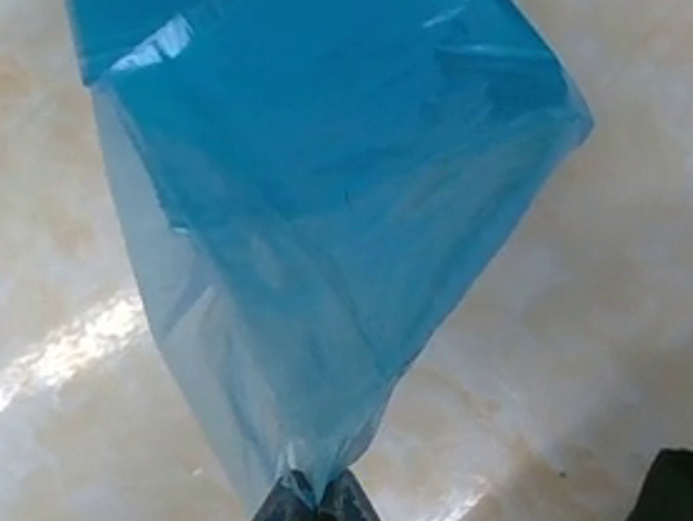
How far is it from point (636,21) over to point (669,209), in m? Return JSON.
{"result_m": 0.070}

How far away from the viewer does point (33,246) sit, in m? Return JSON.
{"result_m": 0.372}

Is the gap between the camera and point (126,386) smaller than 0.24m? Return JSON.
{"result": false}

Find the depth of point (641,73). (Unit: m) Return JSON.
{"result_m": 0.371}

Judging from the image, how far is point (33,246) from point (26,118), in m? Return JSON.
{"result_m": 0.048}

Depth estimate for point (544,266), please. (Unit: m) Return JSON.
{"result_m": 0.368}

